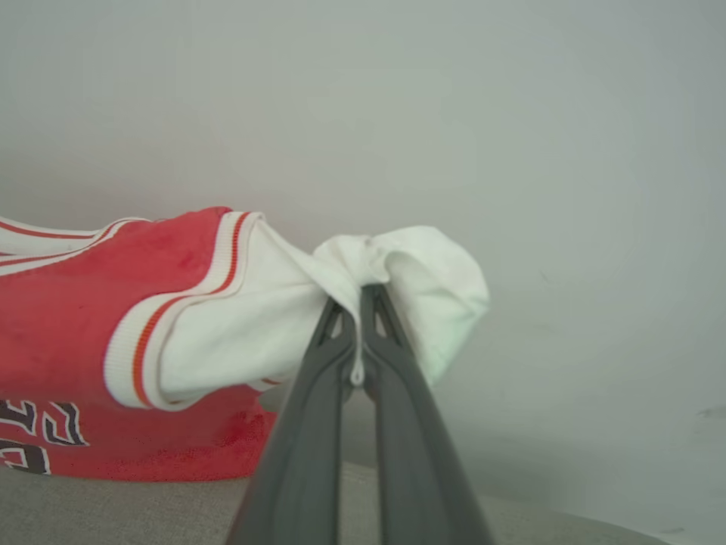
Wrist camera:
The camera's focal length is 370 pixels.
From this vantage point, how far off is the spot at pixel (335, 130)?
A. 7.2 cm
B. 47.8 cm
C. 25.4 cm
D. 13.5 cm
C
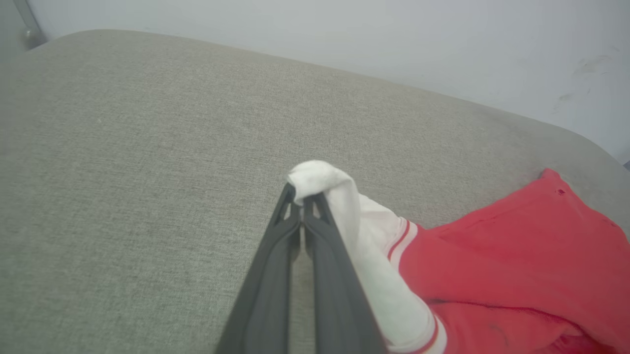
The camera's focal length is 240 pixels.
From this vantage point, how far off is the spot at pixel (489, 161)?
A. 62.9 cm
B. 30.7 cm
B
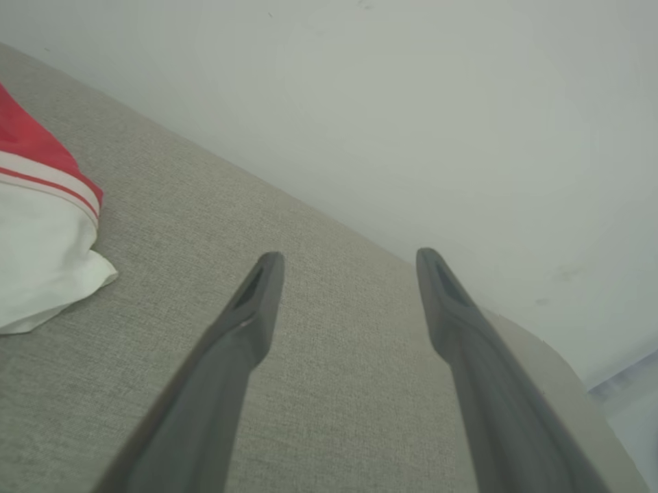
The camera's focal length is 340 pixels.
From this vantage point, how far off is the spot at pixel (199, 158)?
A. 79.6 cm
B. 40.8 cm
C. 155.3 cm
B
